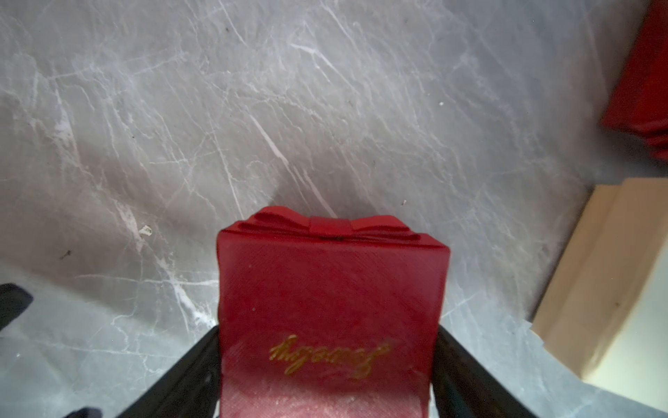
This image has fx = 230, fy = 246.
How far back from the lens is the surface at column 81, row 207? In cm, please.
14.2
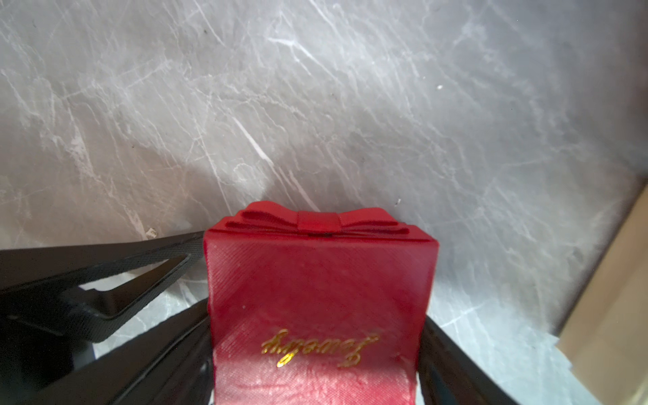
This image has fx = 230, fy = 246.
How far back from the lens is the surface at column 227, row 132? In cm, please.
12.6
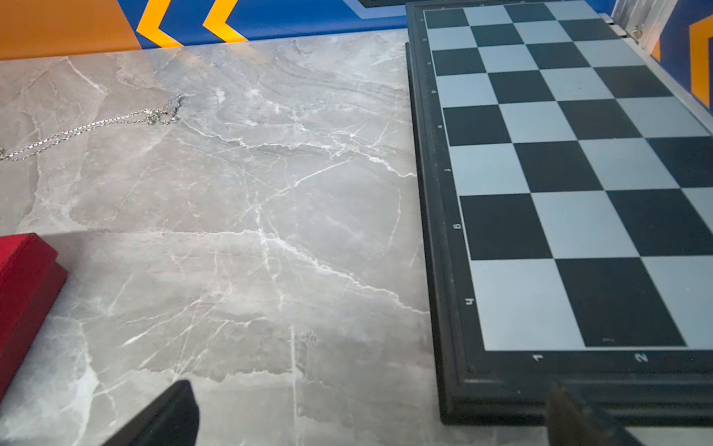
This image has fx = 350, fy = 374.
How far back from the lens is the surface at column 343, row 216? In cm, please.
22.6
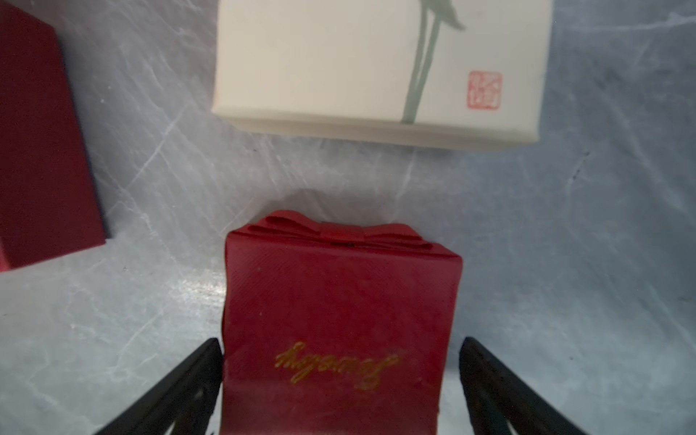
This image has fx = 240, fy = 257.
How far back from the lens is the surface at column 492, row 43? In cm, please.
6.2
